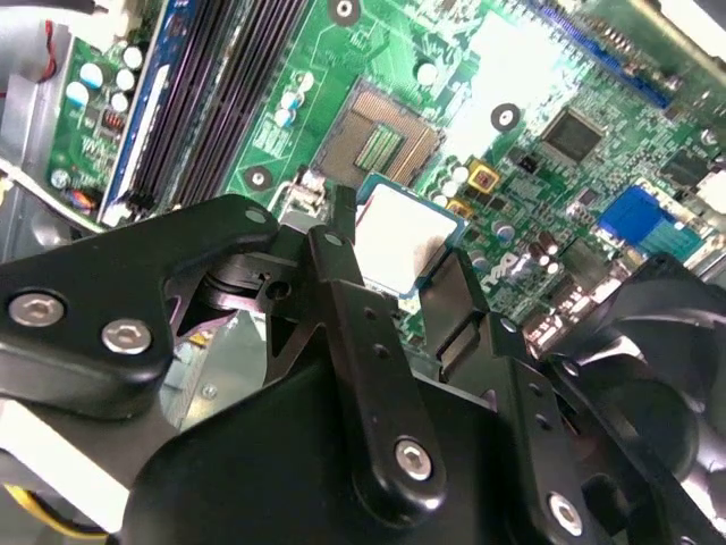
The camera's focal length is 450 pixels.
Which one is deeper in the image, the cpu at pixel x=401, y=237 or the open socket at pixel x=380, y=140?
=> open socket
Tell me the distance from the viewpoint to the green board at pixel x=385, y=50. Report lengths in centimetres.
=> 16.8
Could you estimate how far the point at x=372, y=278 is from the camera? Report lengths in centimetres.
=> 15.7
